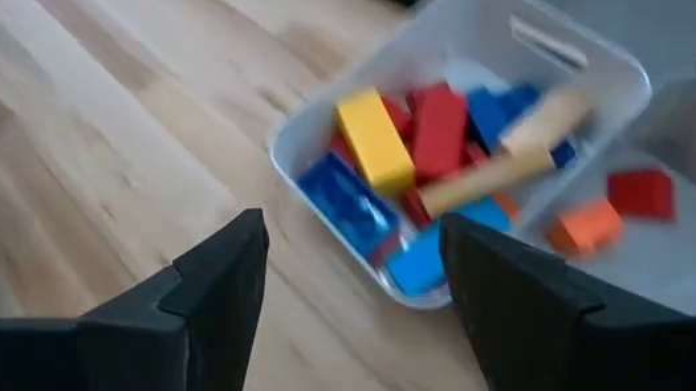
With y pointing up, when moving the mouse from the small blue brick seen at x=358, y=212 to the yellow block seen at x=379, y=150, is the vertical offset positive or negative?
Positive
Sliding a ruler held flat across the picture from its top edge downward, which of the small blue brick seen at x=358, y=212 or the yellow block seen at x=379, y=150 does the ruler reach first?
The yellow block
